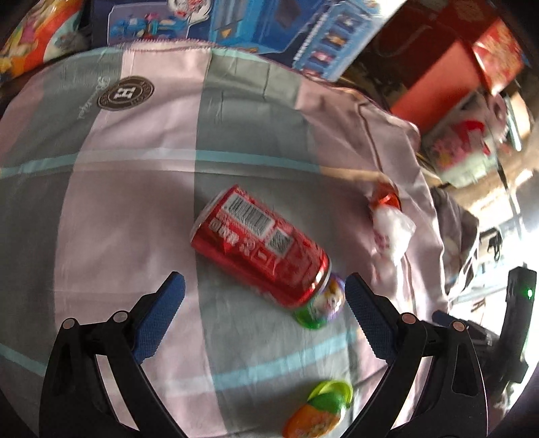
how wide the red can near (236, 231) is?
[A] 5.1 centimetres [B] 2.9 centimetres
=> A
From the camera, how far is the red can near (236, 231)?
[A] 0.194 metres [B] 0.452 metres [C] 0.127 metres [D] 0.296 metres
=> C
